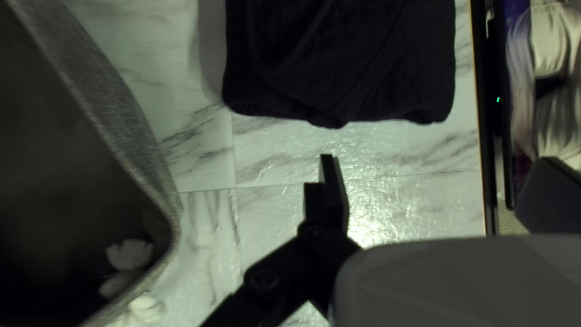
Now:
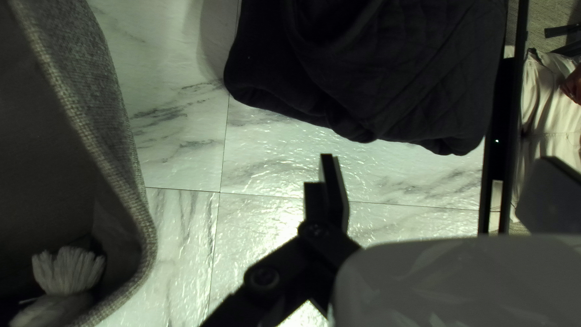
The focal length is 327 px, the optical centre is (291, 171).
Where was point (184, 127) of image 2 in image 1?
[200, 142]
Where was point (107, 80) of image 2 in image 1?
[134, 123]
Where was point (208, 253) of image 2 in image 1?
[235, 237]
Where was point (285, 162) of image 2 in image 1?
[286, 156]
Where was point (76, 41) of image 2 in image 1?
[111, 101]
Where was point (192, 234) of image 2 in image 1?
[220, 224]
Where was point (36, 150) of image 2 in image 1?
[101, 178]
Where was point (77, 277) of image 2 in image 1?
[138, 257]
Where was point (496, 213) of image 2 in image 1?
[499, 168]
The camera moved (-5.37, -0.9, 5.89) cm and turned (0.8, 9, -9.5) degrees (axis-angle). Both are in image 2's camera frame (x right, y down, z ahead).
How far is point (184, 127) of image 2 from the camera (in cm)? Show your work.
In image 1: (200, 142)
Lens distortion: small
With the camera's turn undone = (200, 142) rotated by (-0.8, -9, 9.5) degrees = (148, 125)
Parallax in x = 148 - 184 = -36 px
Pixels from centre = 148 - 291 = -143 px
Depth = (focal length × move right - pixels from centre × move ahead) / parallax = (327 × (-5.37) - (-143) × 5.89) / (-36) = (-1755.99 - (-842.27)) / (-36) = -913.72 / (-36) = 25.4 cm
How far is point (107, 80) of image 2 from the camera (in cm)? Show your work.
In image 1: (134, 123)
Lens distortion: small
With the camera's turn undone = (134, 123) rotated by (-0.8, -9, 9.5) degrees = (77, 91)
Parallax in x = 77 - 107 = -30 px
Pixels from centre = 77 - 291 = -214 px
Depth = (focal length × move right - pixels from centre × move ahead) / parallax = (327 × (-5.37) - (-214) × 5.89) / (-30) = (-1755.99 - (-1260.46)) / (-30) = -495.53 / (-30) = 16.5 cm
